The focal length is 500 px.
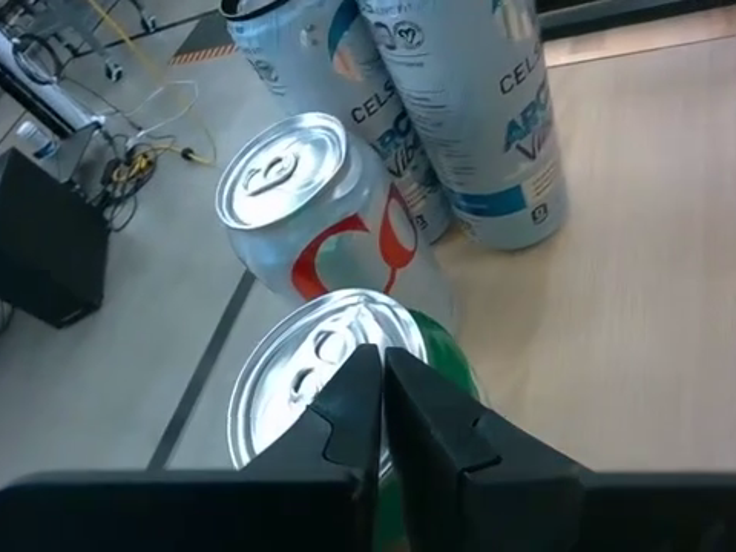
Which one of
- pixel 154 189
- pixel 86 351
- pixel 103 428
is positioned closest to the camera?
pixel 103 428

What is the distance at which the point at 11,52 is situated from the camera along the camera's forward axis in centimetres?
249.5

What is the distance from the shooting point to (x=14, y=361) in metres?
2.150

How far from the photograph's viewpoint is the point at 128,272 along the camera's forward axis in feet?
7.022

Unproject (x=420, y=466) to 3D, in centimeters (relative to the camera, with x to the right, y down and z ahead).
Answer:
(0.8, 2.9, 7.5)

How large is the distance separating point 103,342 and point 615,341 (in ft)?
6.938

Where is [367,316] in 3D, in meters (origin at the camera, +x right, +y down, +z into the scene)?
(0.000, 0.010, 0.128)

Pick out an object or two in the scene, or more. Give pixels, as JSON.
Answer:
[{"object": "green can", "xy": [451, 356]}]

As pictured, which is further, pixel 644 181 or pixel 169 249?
pixel 169 249

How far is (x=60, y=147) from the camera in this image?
2.849 metres

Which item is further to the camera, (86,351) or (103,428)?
(86,351)

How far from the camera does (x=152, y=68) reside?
323.8 cm

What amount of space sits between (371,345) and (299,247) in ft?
0.212

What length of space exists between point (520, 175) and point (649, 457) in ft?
0.395

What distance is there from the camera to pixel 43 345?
211.8 cm

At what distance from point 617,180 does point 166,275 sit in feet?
6.558

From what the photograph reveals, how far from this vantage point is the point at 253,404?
0.131 meters

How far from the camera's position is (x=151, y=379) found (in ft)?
5.682
